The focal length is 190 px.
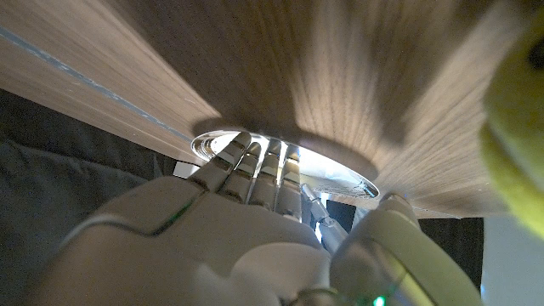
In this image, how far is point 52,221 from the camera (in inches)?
13.84

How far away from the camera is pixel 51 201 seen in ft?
1.14
